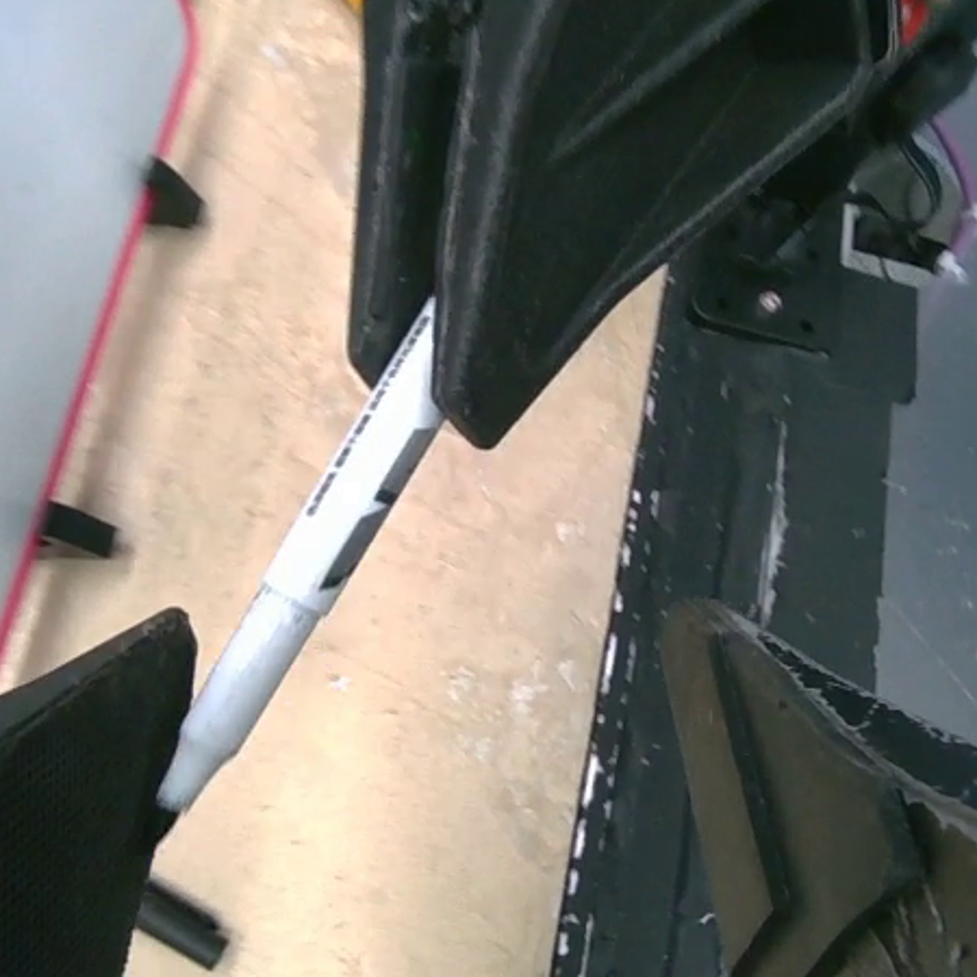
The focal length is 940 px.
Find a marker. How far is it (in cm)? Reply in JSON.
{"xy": [396, 428], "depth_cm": 12.0}
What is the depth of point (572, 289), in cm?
12.3
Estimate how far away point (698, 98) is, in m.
0.125
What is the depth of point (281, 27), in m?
0.453
